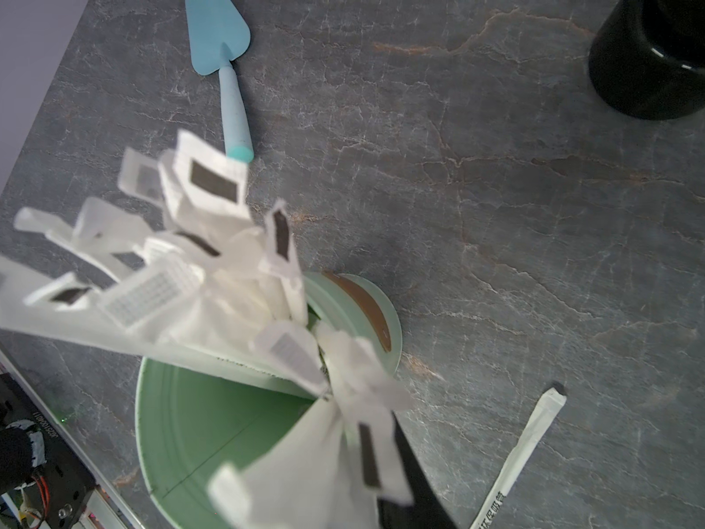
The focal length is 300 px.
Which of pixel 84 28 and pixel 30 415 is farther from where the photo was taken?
pixel 84 28

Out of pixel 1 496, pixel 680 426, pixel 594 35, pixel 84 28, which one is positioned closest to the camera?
pixel 680 426

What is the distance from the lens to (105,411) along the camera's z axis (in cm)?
33.0

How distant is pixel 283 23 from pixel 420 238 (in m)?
0.252

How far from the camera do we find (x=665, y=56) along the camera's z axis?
0.179 meters

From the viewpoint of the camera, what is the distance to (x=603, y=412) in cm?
22.1

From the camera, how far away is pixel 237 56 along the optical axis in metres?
0.304

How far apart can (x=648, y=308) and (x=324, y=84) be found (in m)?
0.313

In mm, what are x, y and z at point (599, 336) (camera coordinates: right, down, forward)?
(179, 49, 224)

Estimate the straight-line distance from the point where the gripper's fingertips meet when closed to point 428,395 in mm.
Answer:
174

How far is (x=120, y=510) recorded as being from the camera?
32.1 cm

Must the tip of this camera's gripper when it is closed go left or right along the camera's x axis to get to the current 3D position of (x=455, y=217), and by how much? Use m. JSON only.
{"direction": "right", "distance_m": 0.088}

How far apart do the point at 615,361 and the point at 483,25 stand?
269 millimetres

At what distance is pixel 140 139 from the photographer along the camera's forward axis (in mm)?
338

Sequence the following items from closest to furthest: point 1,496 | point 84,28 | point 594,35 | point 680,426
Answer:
1. point 680,426
2. point 594,35
3. point 1,496
4. point 84,28

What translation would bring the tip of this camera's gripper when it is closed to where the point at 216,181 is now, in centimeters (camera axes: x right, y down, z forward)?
(-2.3, -6.3, -4.2)

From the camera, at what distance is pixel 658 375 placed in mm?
215

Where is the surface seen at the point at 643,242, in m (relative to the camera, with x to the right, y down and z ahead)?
(0.209, -0.015, 0.221)

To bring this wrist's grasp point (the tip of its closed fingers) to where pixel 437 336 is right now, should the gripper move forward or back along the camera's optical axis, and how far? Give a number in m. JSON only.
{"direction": "forward", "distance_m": 0.153}

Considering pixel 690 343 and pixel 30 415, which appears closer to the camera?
pixel 690 343

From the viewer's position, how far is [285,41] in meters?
0.298

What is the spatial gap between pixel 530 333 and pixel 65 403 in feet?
1.655

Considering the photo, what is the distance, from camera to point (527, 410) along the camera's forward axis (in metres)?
0.232

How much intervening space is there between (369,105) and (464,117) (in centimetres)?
8.5

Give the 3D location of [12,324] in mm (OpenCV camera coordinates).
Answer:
(-78, 13, 65)

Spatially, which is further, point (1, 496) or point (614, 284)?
point (1, 496)

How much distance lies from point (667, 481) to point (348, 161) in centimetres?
32.0
